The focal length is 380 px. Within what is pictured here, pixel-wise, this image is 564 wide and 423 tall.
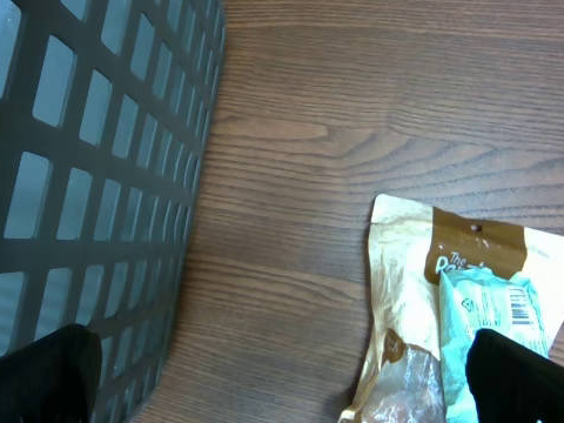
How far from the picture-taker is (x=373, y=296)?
28.4cm

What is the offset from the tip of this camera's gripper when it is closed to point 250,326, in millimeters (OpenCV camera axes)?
(-23, 60, 216)

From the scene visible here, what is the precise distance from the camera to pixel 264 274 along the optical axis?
0.313m

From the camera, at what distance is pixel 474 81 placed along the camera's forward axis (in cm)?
30.6

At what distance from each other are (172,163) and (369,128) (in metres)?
0.167

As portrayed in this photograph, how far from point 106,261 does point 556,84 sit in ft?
1.119

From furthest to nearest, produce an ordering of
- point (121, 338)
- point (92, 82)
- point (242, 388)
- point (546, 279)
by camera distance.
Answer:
point (242, 388) > point (546, 279) > point (121, 338) > point (92, 82)

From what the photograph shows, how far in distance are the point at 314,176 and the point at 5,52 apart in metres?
0.242

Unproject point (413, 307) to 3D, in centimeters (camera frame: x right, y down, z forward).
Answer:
(8.8, 6.5, 25.9)

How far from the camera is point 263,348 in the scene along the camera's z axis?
0.308 meters

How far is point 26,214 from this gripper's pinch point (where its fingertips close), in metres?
0.082

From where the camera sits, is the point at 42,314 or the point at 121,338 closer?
the point at 42,314

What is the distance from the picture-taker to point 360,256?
30.5cm

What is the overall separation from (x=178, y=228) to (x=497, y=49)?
0.938 ft

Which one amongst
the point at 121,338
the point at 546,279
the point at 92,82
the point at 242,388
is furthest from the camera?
the point at 242,388

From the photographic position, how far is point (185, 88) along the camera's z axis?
226mm

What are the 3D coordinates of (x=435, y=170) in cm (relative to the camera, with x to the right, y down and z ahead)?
(12.1, -3.2, 30.3)

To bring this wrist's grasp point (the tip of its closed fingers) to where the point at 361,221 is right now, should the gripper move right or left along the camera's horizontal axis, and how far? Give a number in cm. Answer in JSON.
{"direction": "right", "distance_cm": 6.6}

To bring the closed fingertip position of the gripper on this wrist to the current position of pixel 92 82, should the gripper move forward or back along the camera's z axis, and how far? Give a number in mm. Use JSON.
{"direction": "forward", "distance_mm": 36}

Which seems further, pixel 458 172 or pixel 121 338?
pixel 458 172

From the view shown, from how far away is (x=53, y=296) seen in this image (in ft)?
0.425

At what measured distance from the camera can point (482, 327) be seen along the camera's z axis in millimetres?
240

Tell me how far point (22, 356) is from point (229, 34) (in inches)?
12.77

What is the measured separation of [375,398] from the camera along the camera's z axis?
0.839 ft

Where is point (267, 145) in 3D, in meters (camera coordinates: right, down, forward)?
(-0.013, -0.056, 0.324)

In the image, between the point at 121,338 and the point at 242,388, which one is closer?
the point at 121,338
